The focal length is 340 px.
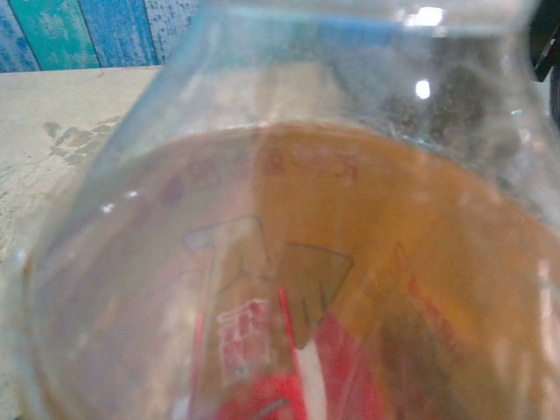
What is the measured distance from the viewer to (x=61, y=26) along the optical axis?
17.94 inches

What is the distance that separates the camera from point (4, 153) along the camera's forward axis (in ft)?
0.97

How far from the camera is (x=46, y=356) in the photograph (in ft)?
0.51

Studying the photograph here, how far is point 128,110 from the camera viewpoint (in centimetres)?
35.7

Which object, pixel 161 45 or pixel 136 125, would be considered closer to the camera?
pixel 136 125

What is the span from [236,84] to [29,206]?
8.13 inches

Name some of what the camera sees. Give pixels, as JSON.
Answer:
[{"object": "red label", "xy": [289, 385]}]

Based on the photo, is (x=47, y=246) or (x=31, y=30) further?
(x=31, y=30)

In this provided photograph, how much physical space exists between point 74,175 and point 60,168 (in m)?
0.02

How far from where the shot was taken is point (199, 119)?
31.0cm

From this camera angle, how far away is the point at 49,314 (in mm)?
170

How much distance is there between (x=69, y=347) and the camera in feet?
0.51

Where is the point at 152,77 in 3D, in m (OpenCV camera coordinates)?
(-0.160, -0.165, 0.421)

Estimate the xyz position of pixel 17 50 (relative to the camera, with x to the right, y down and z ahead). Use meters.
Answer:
(-0.361, -0.219, 0.463)

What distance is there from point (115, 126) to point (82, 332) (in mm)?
231

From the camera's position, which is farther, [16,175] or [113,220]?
[16,175]

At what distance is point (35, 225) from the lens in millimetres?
232

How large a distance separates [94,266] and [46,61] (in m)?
0.44
